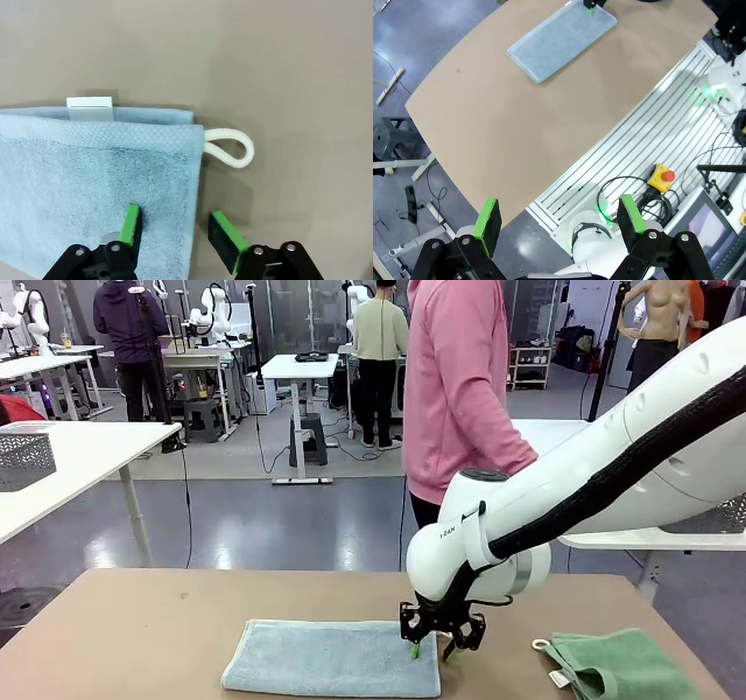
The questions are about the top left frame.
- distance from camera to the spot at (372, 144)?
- around 11.7 cm
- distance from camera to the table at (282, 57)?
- around 11.1 cm
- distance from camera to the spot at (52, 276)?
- around 6.9 cm
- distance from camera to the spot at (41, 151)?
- around 14.3 cm
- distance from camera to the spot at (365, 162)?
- around 12.1 cm
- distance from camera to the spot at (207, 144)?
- around 12.5 cm
